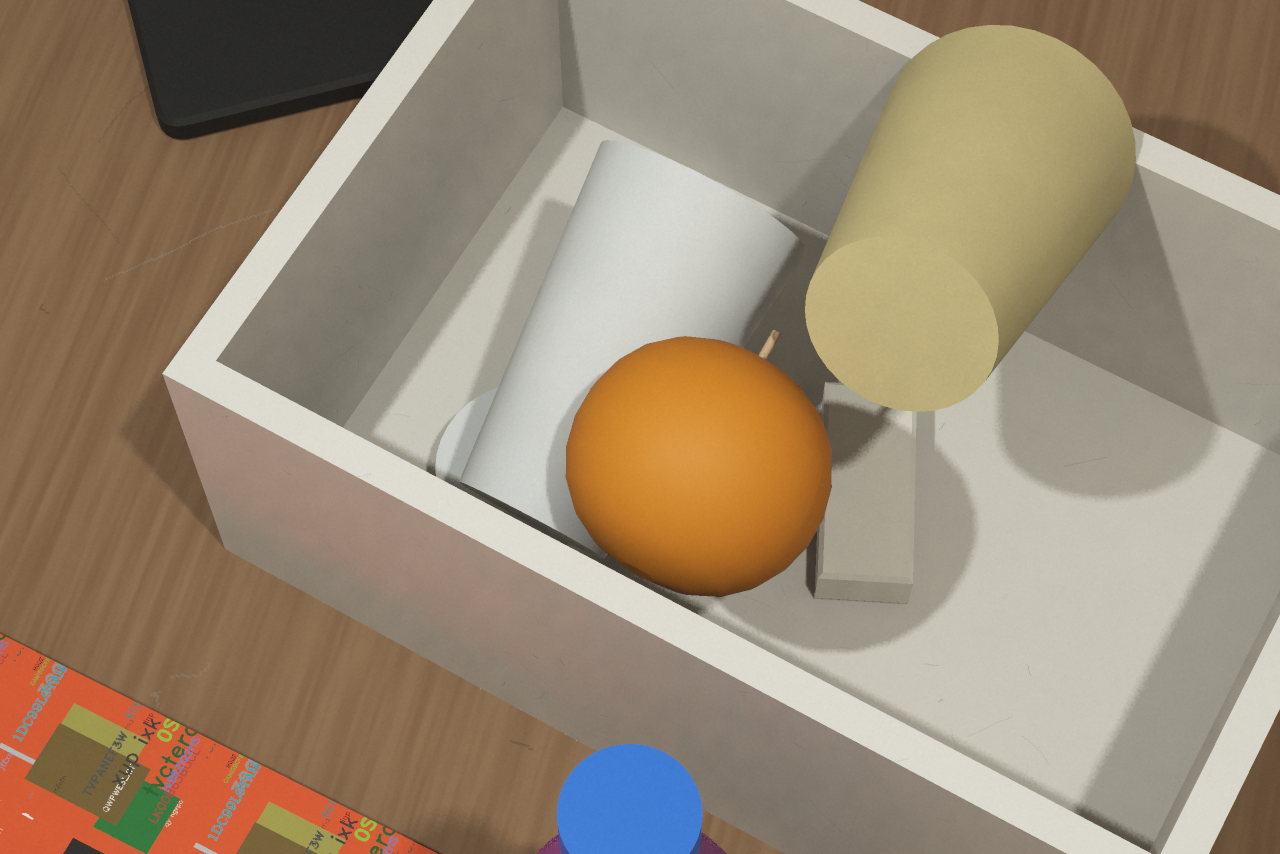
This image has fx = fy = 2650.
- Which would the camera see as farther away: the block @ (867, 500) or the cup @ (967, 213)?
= block
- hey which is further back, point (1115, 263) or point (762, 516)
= point (1115, 263)
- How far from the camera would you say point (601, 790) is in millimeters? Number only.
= 548
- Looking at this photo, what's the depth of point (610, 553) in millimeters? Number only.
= 711
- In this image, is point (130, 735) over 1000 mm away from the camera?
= No
